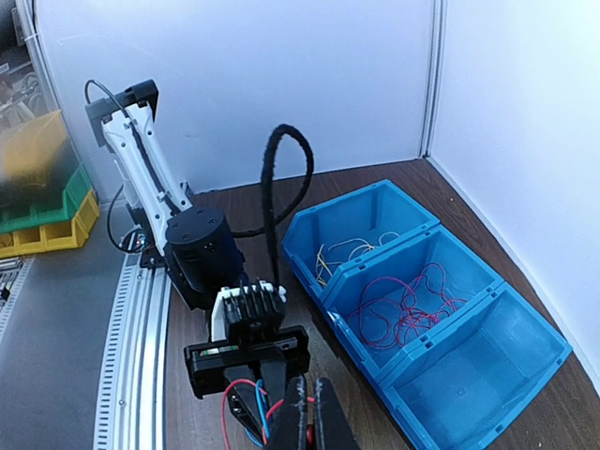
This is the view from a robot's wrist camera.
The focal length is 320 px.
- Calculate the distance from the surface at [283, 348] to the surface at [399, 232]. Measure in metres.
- 0.424m.
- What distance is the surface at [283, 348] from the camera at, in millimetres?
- 238mm.
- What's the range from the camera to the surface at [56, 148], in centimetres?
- 59.5cm.
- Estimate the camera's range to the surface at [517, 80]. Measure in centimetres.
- 49.7cm.
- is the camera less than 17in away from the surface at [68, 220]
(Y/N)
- N.
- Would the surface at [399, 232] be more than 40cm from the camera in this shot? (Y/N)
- Y.
